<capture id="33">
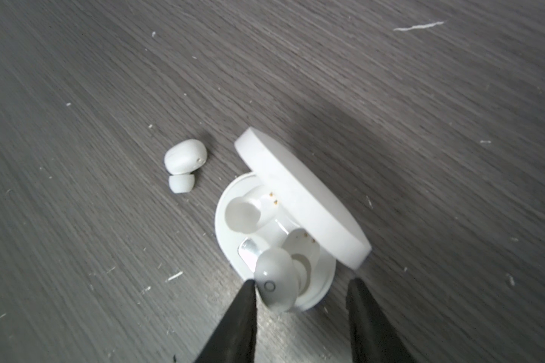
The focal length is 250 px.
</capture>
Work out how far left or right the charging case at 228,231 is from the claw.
Left: 0.032 m
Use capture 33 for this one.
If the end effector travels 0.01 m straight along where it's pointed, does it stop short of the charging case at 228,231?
Yes
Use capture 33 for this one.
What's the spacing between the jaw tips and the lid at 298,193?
About 0.044 m
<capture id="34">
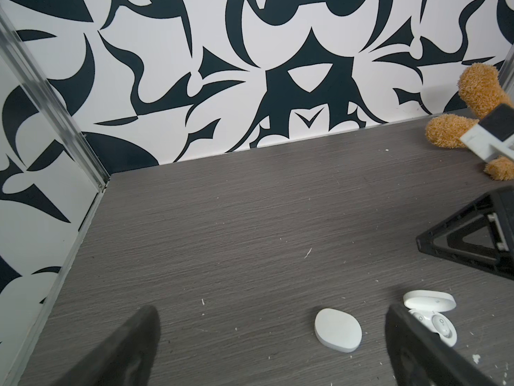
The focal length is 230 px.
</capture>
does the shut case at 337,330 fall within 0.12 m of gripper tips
No
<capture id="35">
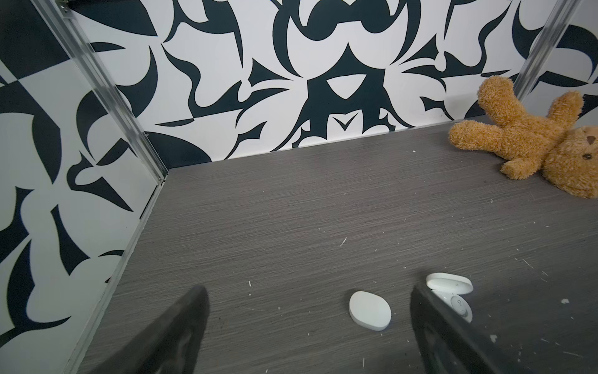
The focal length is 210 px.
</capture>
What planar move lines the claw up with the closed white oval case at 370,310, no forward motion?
Right: 0.095 m, down: 0.210 m
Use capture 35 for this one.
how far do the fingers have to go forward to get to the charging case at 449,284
About 0.149 m
